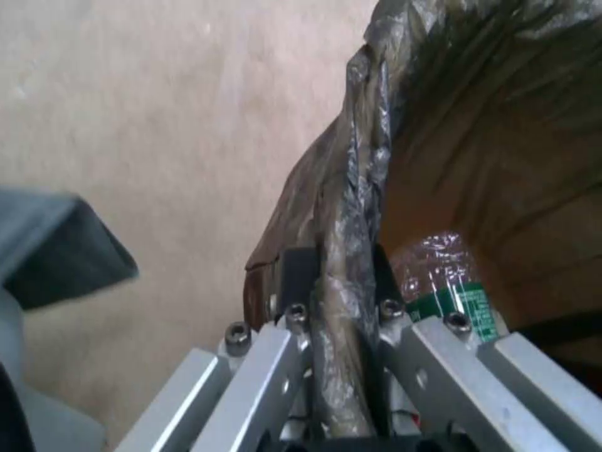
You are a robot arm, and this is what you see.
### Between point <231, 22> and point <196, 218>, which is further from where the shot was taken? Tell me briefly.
Point <231, 22>.

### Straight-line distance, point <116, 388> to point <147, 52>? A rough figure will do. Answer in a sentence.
That's roughly 59 centimeters.

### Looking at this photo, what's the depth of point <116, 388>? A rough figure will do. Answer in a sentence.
I'd estimate 38 centimeters.

